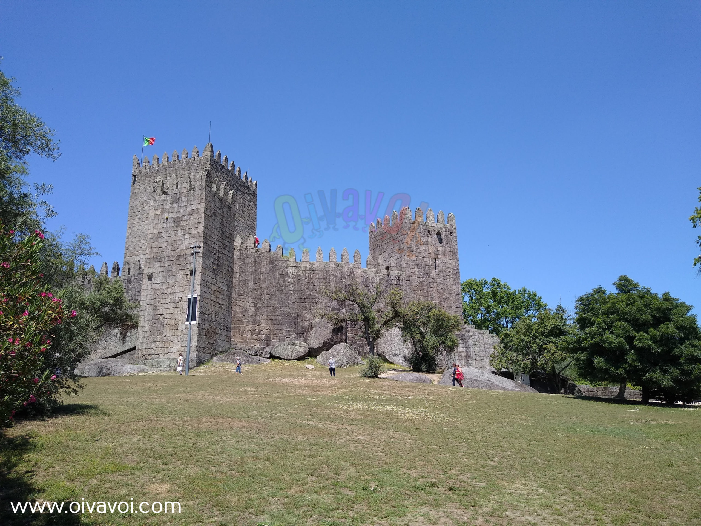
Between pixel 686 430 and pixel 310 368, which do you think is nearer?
pixel 686 430

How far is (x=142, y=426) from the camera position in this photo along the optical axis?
12891 mm

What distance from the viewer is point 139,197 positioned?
47.0 m

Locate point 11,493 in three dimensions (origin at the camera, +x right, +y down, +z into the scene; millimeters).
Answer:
(-5404, 3669, 8617)

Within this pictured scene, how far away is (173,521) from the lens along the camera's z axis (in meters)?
8.38

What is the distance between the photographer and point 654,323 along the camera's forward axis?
23531 millimetres

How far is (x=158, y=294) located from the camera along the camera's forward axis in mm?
31422

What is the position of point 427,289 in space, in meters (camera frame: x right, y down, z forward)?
(5.56, 1.93, 39.16)

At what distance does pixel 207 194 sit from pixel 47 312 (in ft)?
82.5

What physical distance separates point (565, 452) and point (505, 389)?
15120 mm

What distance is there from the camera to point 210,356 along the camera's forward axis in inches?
1233

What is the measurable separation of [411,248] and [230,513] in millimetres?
31997

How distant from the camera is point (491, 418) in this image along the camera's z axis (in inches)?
699

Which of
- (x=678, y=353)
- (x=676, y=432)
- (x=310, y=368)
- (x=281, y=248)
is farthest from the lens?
(x=281, y=248)

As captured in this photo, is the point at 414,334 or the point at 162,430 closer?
the point at 162,430

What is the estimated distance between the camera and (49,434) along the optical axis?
1138 cm

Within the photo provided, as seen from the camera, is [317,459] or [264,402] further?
[264,402]

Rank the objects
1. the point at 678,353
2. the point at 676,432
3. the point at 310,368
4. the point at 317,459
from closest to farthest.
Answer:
the point at 317,459 < the point at 676,432 < the point at 678,353 < the point at 310,368

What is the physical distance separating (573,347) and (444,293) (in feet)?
50.4

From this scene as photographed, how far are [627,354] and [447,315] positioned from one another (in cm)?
1135

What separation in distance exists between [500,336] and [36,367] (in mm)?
42604

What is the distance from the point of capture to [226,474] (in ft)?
34.0

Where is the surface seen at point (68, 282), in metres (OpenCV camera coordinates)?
(-14.74, 0.99, 28.28)
